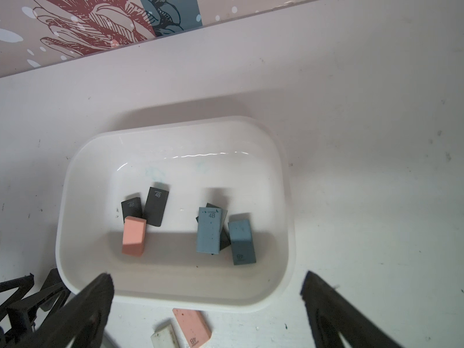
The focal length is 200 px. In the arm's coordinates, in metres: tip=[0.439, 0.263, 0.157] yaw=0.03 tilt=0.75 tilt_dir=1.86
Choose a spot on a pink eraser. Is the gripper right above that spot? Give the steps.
Pink eraser: at (196, 331)
Spot straight below the gripper: (234, 252)
Offset right in the picture ≈ -0.044 m
Offset up in the picture ≈ -0.080 m
Picture right, in the arm's axes = (cos(yaw), sin(yaw)) = (cos(0.03), sin(0.03)) = (1.000, 0.030)
Picture up, in the arm's axes = (-sin(yaw), cos(yaw)) = (-0.030, 1.000)
Move = offset right * picture right + offset up * picture up = -0.044 * (1.000, 0.030) + (-0.080) * (-0.030, 1.000) = (-0.042, -0.081) m
New position = tip + move = (0.439, 0.263) + (-0.042, -0.081) = (0.397, 0.182) m
Length of the move = sqrt((-0.042)^2 + (-0.081)^2) = 0.091 m
Lined up (within 0.02 m)? 0.091 >= 0.02, so no
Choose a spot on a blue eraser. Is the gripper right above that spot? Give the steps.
Blue eraser: at (239, 227)
Spot straight below the gripper: (234, 252)
Offset right in the picture ≈ 0.006 m
Offset up in the picture ≈ 0.025 m
Picture right, in the arm's axes = (cos(yaw), sin(yaw)) = (cos(0.03), sin(0.03)) = (1.000, 0.030)
Picture up, in the arm's axes = (-sin(yaw), cos(yaw)) = (-0.030, 1.000)
Move = offset right * picture right + offset up * picture up = 0.006 * (1.000, 0.030) + 0.025 * (-0.030, 1.000) = (0.005, 0.025) m
New position = tip + move = (0.439, 0.263) + (0.005, 0.025) = (0.444, 0.288) m
Length of the move = sqrt(0.005^2 + 0.025^2) = 0.025 m
Lined up (within 0.02 m)? 0.025 >= 0.02, so no
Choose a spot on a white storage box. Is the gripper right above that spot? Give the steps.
White storage box: at (217, 161)
Spot straight below the gripper: (234, 252)
Offset right in the picture ≈ -0.019 m
Offset up in the picture ≈ 0.103 m
Picture right, in the arm's axes = (cos(yaw), sin(yaw)) = (cos(0.03), sin(0.03)) = (1.000, 0.030)
Picture up, in the arm's axes = (-sin(yaw), cos(yaw)) = (-0.030, 1.000)
Move = offset right * picture right + offset up * picture up = -0.019 * (1.000, 0.030) + 0.103 * (-0.030, 1.000) = (-0.022, 0.102) m
New position = tip + move = (0.439, 0.263) + (-0.022, 0.102) = (0.417, 0.365) m
Length of the move = sqrt((-0.022)^2 + 0.102^2) = 0.104 m
Lined up (within 0.02 m)? 0.104 >= 0.02, so no
